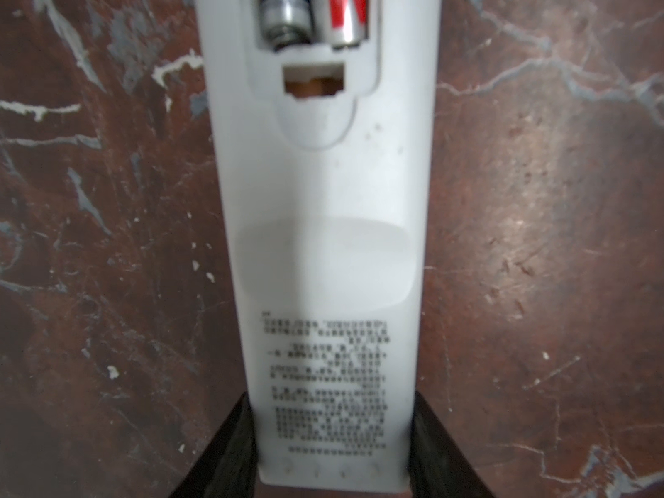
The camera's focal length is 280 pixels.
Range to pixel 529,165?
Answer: 70mm.
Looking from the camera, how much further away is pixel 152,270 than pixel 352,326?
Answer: 28mm.
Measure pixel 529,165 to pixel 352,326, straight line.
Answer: 58mm.
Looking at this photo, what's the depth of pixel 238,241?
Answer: 66mm.
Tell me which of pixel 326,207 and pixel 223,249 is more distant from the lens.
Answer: Pixel 223,249.
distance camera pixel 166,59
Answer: 76mm.
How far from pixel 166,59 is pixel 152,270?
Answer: 61mm.
